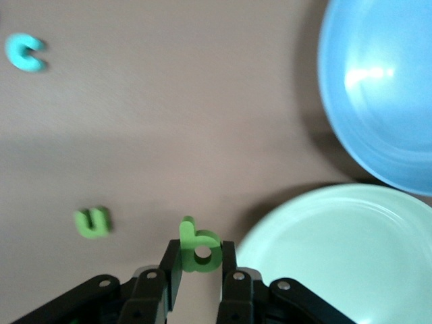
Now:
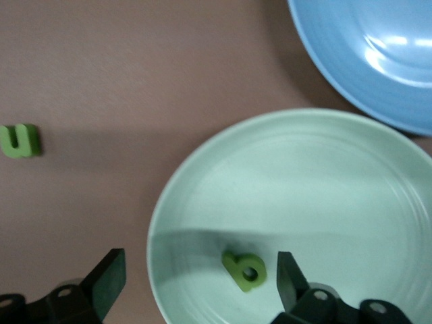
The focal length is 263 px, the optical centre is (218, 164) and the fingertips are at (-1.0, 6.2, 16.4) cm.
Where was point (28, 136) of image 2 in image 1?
[102, 218]
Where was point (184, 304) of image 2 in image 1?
out of view
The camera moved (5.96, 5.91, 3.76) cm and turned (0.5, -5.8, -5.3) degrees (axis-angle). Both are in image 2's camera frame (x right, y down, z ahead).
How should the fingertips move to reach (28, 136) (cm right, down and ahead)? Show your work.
In image 1: (102, 218)
Lens distortion: small
Without the rotation = (102, 218) rotated by (-0.5, 5.8, 5.3) degrees = (128, 209)
Disparity in x = 128 - 28 = 100 px
Pixels from centre = 128 - 218 = -90 px
Depth = (focal length * move right - pixels from centre * move ahead) / disparity = (263 * 5.96 - (-90) * 3.76) / 100 = (1567.48 - (-338.4)) / 100 = 1905.88 / 100 = 19.1 cm
Right of the camera: about -14.0 cm
Down from the camera: about -2.1 cm
Offset = (right, down, depth) - fingertips = (-14.0, -2.1, 19.1) - (-1.0, 6.2, 16.4) = (-13.0, -8.3, 2.7) cm
Would closing now pinch that exact spot? no
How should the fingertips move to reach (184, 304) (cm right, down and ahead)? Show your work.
In image 1: out of view, so can't triangulate
Depth by eye: about 19.0 cm
Right of the camera = (x - centre x) * depth / focal length = (184 - 218) * 19.0 / 263 = -2.5 cm
Down from the camera = (y - centre y) * depth / focal length = (304 - 164) * 19.0 / 263 = 10.1 cm
Offset = (right, down, depth) - fingertips = (-2.5, 10.1, 19.0) - (-1.0, 6.2, 16.4) = (-1.5, 3.9, 2.6) cm
Would closing now pinch that exact spot? no
